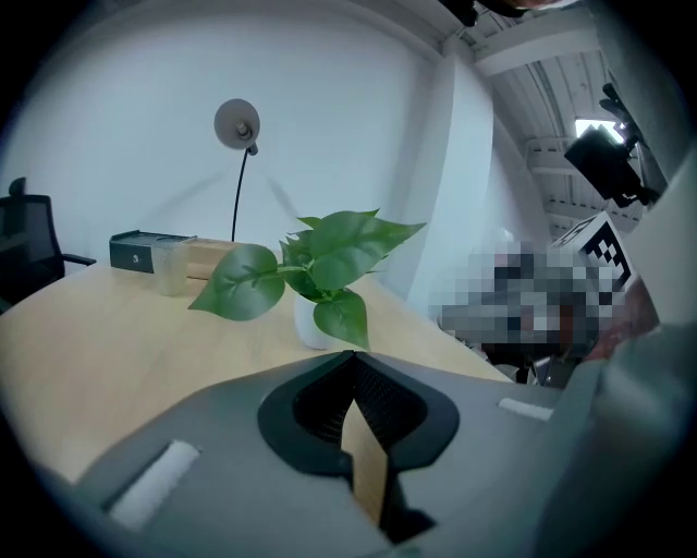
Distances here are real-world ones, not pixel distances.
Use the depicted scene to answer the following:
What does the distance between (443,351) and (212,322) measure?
0.431 metres

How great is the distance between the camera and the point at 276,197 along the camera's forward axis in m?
0.737

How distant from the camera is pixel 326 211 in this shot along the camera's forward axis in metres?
0.849

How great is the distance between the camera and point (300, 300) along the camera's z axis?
21.5 centimetres

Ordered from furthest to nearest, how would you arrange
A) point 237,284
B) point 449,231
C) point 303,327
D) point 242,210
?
point 449,231 → point 242,210 → point 303,327 → point 237,284

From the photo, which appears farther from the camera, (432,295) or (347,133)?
(432,295)

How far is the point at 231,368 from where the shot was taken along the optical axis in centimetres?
15.5

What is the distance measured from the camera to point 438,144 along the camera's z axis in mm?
759

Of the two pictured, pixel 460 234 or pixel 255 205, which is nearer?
pixel 255 205

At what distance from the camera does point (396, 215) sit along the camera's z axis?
3.276 ft

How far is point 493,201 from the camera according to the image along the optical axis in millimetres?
1339

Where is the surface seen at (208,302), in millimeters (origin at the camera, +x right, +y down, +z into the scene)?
(-109, 20, 102)

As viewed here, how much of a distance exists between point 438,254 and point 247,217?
1.069m

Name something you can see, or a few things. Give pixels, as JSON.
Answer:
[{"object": "plant", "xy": [316, 271]}]

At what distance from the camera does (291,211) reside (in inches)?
30.98

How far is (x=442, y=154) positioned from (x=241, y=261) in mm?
1114

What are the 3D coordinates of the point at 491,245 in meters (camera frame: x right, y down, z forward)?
(1.160, -0.252, 1.097)

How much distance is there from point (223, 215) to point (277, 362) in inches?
32.46
